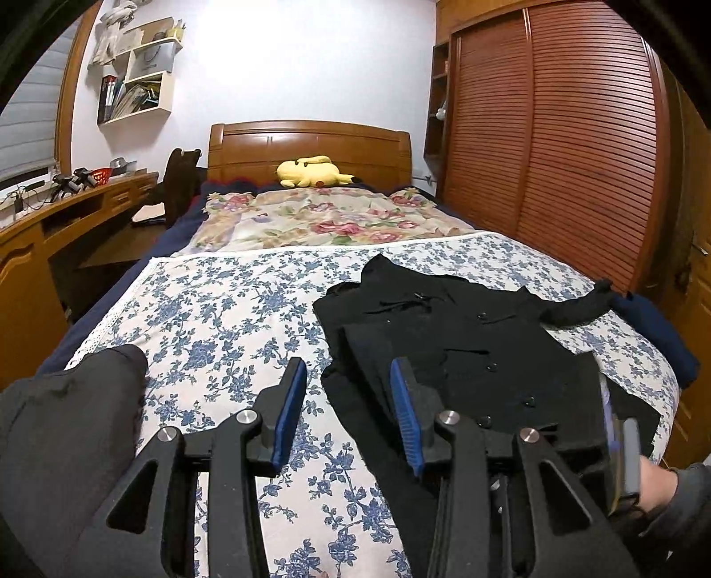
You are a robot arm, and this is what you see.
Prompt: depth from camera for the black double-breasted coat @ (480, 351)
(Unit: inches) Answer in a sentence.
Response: Looking through the camera, the black double-breasted coat @ (480, 351) is about 15.8 inches away.

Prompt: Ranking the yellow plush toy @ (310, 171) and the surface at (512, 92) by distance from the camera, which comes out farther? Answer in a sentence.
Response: In this photo, of the yellow plush toy @ (310, 171) and the surface at (512, 92), the more distant one is the yellow plush toy @ (310, 171).

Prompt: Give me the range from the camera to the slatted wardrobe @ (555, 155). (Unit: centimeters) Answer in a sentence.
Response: In this image, the depth of the slatted wardrobe @ (555, 155) is roughly 78.0 centimeters.

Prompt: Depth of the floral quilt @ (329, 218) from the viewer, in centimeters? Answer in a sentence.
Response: The floral quilt @ (329, 218) lies at roughly 111.0 centimeters from the camera.

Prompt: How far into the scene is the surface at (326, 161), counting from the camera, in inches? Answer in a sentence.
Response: The distance between the lens and the surface at (326, 161) is 60.7 inches.

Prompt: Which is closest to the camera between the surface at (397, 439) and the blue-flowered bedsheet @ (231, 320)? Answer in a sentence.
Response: Between the surface at (397, 439) and the blue-flowered bedsheet @ (231, 320), the one closer to the camera is the surface at (397, 439).

